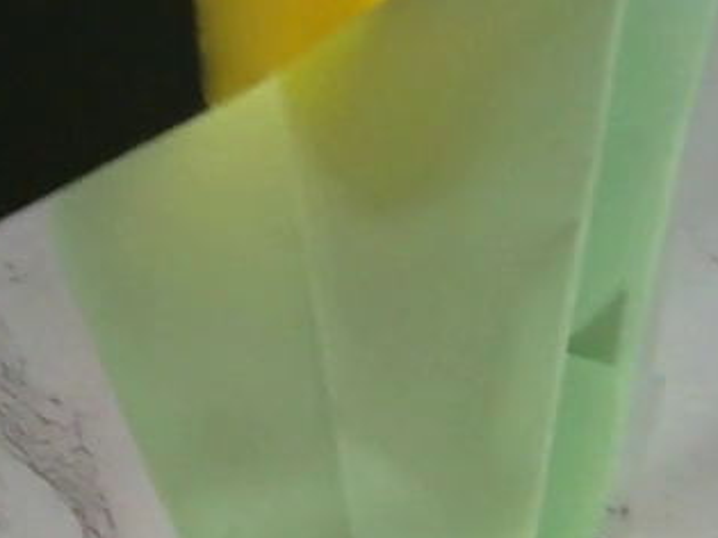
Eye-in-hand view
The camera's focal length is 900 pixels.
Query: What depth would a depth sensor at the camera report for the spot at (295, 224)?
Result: 12.8 centimetres
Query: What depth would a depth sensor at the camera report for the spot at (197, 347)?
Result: 13.7 centimetres
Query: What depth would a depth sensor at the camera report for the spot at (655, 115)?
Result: 10.6 centimetres
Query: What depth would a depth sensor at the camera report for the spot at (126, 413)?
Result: 14.4 centimetres
